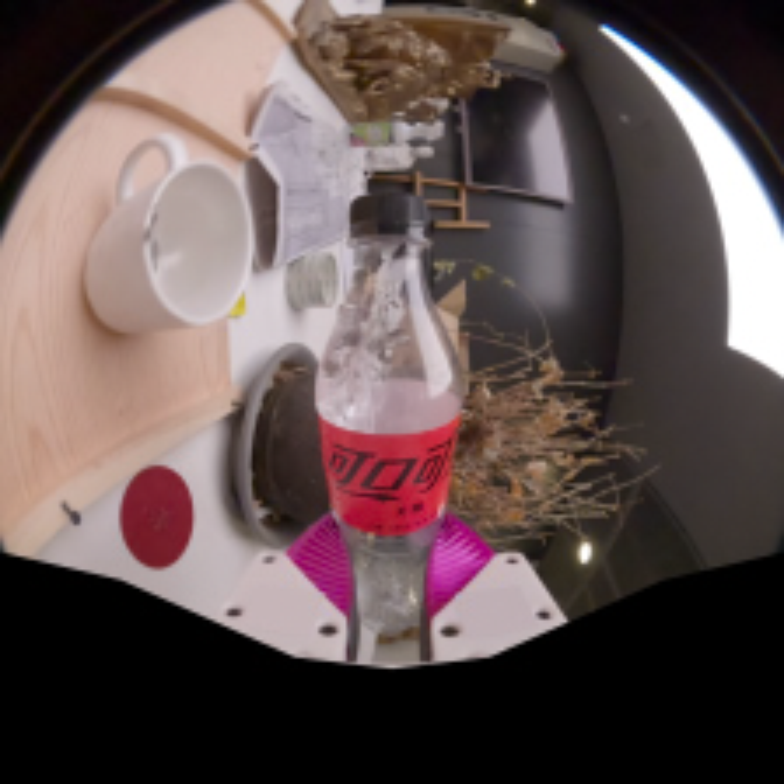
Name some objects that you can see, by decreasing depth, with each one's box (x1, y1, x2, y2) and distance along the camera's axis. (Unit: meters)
- clear glass cup: [287, 252, 340, 312]; 0.386 m
- dark gray round tray: [231, 343, 329, 550]; 0.299 m

